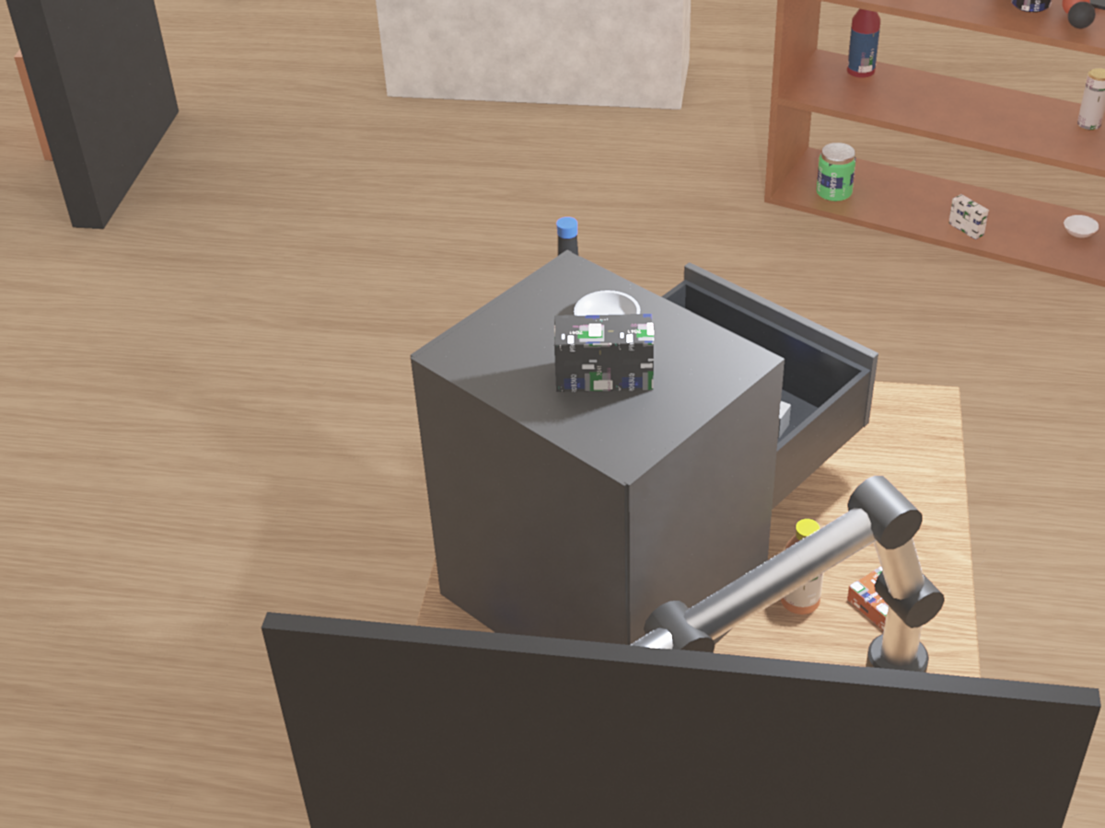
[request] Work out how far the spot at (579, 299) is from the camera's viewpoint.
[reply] 190cm
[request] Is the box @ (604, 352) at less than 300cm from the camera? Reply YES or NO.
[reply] YES
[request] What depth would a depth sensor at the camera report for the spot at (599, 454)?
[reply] 169cm
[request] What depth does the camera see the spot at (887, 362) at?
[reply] 339cm
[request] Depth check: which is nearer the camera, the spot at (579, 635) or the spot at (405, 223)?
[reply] the spot at (579, 635)
